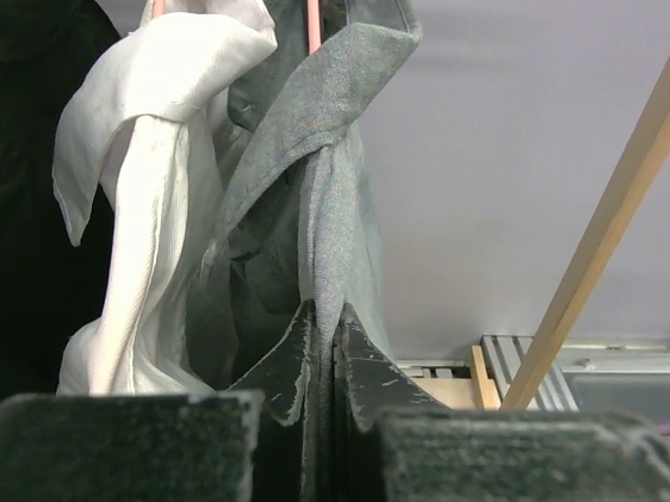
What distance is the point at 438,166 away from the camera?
49.4 centimetres

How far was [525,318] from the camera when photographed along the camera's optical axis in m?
0.646

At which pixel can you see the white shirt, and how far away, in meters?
(166, 111), 0.152 meters

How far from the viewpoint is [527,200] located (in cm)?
52.7

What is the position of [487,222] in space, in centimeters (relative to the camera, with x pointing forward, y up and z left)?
(54.3, 3.3, -17.6)

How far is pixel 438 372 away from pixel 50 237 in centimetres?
53.6

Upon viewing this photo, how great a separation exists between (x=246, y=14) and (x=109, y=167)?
0.338 ft

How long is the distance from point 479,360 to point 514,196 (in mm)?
223

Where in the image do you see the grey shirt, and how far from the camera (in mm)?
(345,147), 146 mm

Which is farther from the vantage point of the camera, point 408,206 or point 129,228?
point 408,206

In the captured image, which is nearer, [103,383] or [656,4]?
[103,383]

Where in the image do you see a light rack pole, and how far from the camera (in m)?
(619, 206), 0.304 m

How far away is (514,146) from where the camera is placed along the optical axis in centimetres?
48.3

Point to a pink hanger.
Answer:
(312,4)

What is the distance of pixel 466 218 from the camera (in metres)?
0.539

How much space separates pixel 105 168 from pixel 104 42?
0.551 feet

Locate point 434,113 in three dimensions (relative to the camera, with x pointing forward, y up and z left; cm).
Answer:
(45.7, 13.4, -9.7)

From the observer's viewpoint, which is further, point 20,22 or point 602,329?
point 602,329

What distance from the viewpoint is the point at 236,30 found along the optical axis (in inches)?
6.77

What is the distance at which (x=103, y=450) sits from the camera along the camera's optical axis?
3.2 cm

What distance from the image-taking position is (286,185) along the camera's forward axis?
15.7 centimetres
